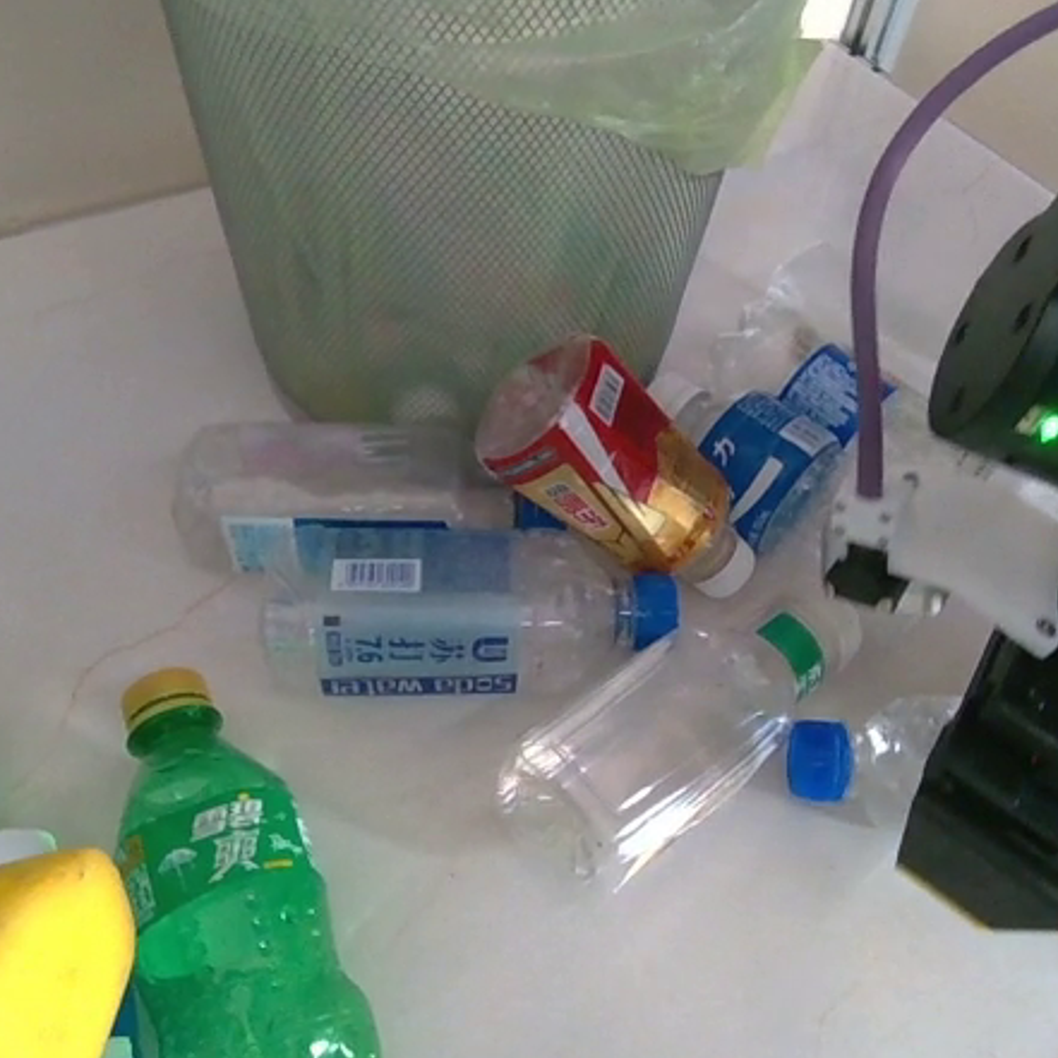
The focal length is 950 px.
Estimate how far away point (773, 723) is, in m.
0.34
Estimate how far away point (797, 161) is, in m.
0.67
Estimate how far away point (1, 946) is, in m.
0.08
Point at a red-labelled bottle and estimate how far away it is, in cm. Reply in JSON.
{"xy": [605, 452], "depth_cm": 34.8}
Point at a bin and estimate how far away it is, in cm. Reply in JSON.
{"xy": [461, 188], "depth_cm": 31.7}
